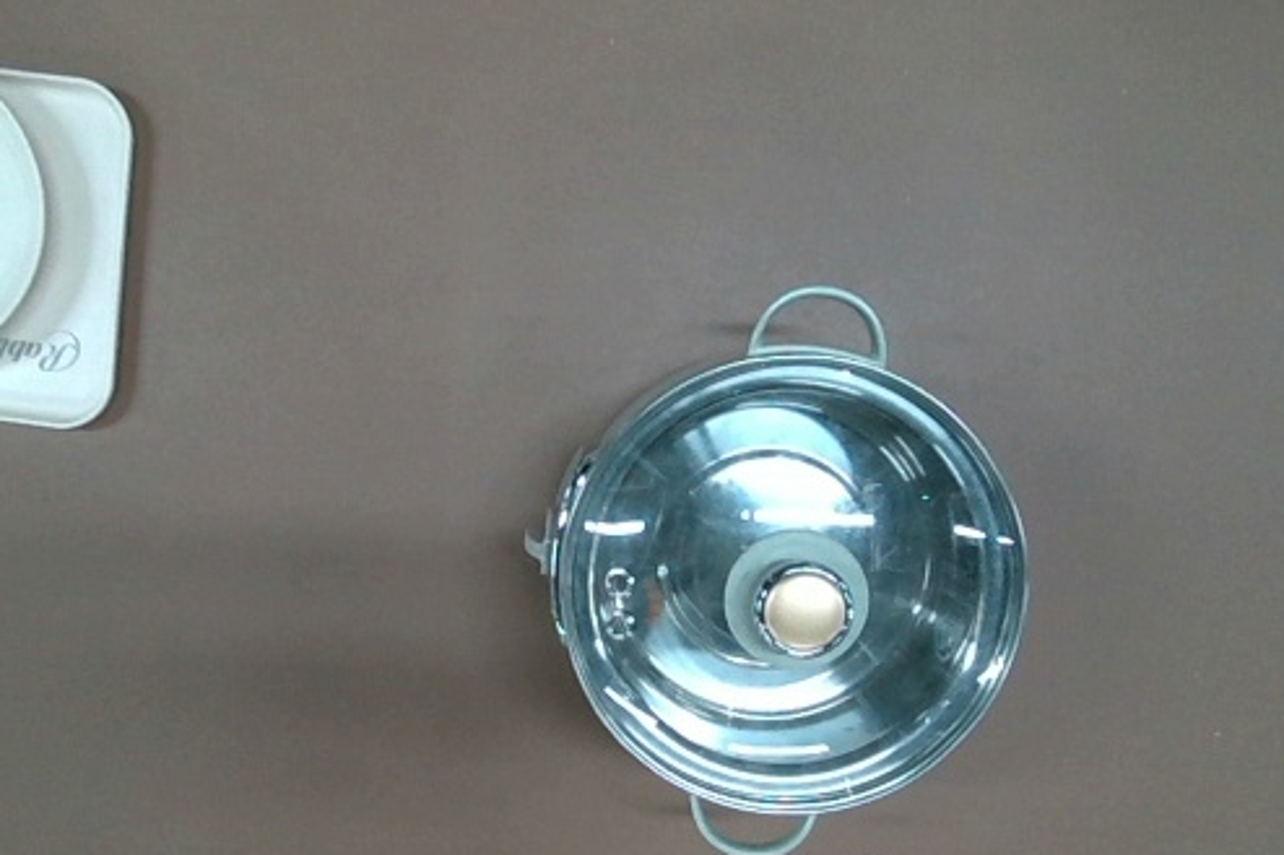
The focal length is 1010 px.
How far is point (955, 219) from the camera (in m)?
0.627
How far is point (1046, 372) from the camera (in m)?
0.634
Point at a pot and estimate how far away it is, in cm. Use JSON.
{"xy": [778, 557], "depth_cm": 48.7}
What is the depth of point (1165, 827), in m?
0.662
